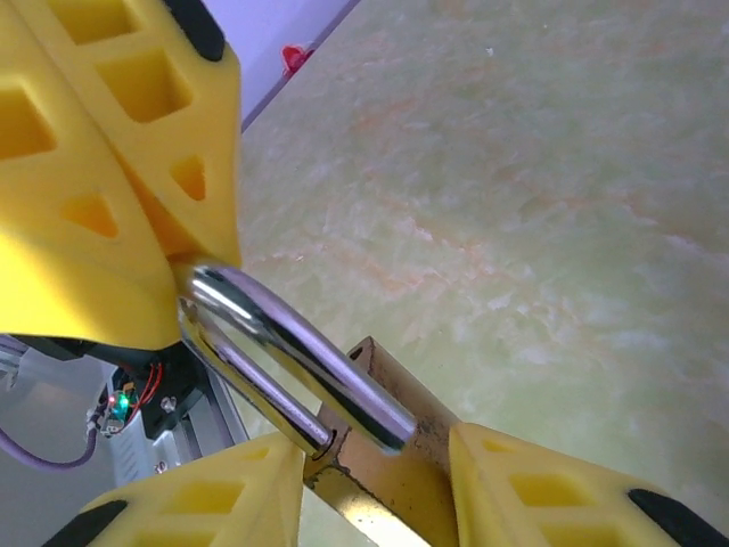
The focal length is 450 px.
<question>Which would a tape measure from the camera show a smaller reading for, the brass padlock at (400, 484) or the silver shackle at (299, 342)?</question>
<answer>the silver shackle</answer>
<question>In a top-to-bottom list of what's in the photo, would the brass padlock at (400, 484) be placed after the silver shackle at (299, 342)?</question>
<answer>yes</answer>
<question>With a dark bar growing down from the image's top, would the brass padlock at (400, 484) stay uncovered longer than the silver shackle at (299, 342)?</question>
<answer>yes</answer>
<question>When rendering a z-buffer whose values increase with distance from the camera, which has the smaller value, the brass padlock at (400, 484) or the silver shackle at (299, 342)?</question>
<answer>the silver shackle</answer>
